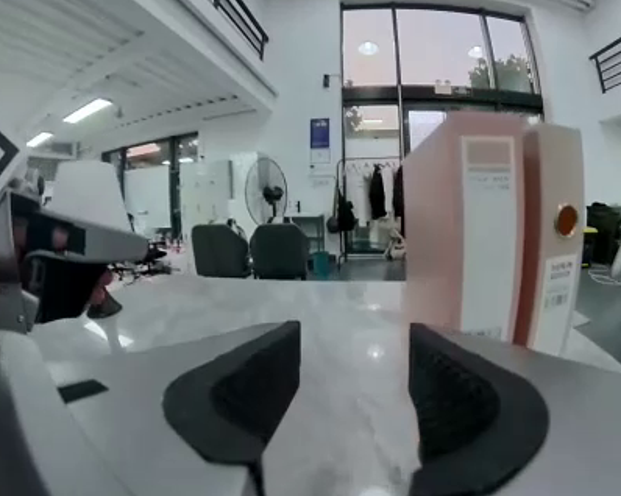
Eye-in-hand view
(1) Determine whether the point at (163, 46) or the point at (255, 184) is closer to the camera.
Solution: The point at (163, 46) is closer.
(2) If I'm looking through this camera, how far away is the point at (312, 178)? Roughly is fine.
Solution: 11 feet or so.
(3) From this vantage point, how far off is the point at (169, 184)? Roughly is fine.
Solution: 14 feet.
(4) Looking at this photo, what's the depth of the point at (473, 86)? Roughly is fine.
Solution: Depth: 9 feet.
